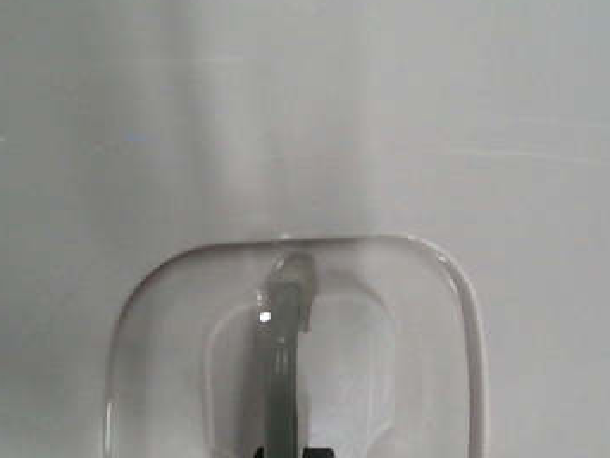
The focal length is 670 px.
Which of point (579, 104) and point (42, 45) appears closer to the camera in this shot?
point (42, 45)

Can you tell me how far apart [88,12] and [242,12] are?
0.031 meters

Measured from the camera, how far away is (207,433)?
15.9 cm

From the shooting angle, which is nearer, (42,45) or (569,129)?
(42,45)

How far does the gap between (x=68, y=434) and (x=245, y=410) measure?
4.1 cm

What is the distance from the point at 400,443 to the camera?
169 mm

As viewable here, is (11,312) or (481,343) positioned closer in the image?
(11,312)

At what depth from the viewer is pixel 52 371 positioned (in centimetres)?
15.2

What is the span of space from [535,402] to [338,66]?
0.101 metres

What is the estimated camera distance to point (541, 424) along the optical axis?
0.174m

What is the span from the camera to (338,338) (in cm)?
16.0

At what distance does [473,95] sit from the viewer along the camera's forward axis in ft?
0.514

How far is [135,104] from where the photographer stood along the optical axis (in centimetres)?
14.4

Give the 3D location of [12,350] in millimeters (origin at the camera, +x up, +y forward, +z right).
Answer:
(-27, 149, -65)

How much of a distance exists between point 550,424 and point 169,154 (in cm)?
12.1

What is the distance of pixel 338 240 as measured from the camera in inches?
6.32

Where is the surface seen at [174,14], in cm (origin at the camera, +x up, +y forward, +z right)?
(4.4, 14.1, -2.7)
